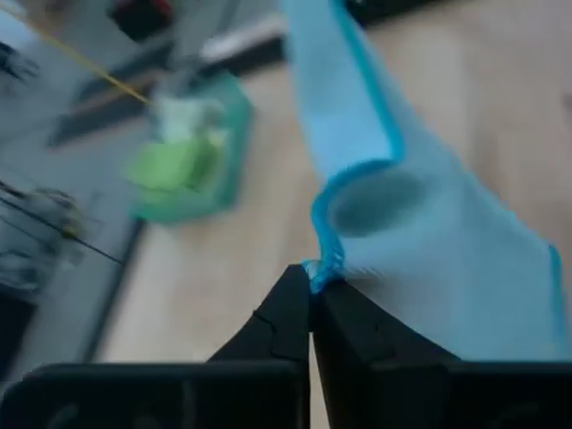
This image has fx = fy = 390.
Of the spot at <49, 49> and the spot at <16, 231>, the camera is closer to the spot at <16, 231>.
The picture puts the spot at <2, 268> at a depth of 271 cm.
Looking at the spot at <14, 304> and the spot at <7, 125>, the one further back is the spot at <7, 125>.
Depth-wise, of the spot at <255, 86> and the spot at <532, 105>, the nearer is the spot at <532, 105>.
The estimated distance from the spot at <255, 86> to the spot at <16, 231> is 297 cm.
